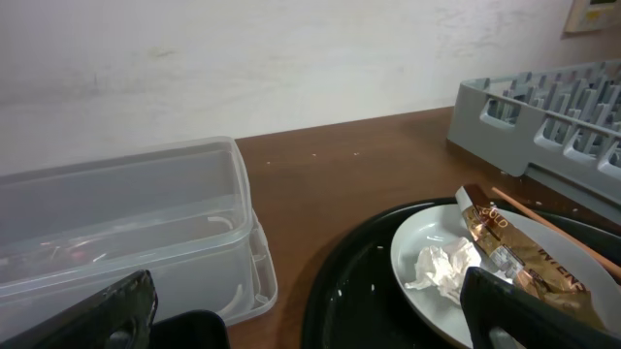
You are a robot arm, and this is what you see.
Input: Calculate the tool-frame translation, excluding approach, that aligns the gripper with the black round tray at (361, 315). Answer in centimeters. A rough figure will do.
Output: Shift 4 cm right and 16 cm down.
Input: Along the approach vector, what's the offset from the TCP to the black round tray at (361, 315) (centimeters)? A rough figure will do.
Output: Roughly 12 cm ahead of the tips.
